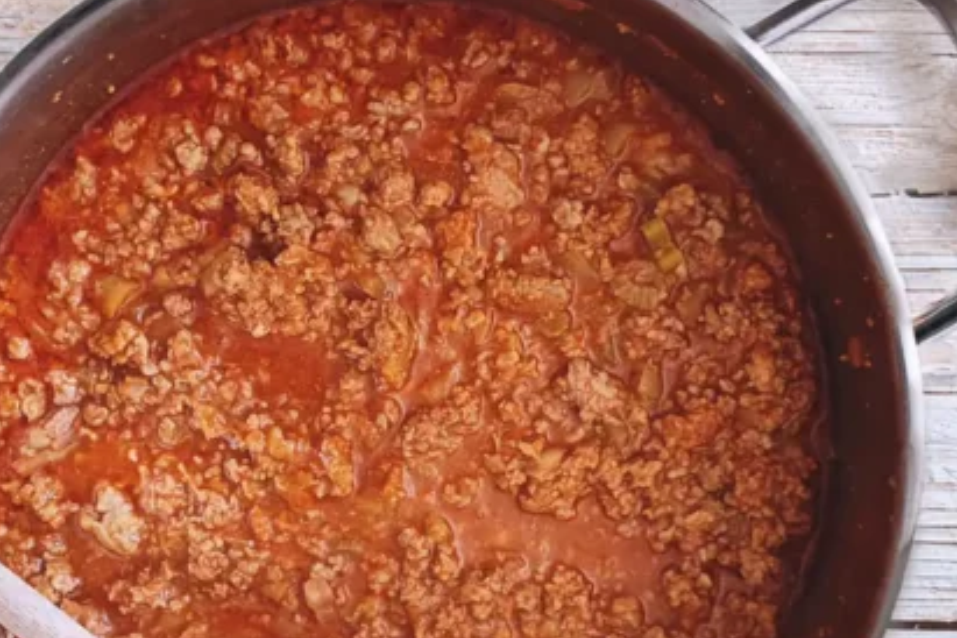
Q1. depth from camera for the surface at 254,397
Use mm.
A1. 592

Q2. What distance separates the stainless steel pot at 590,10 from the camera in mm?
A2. 574

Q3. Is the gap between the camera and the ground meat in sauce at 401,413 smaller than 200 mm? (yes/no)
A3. No

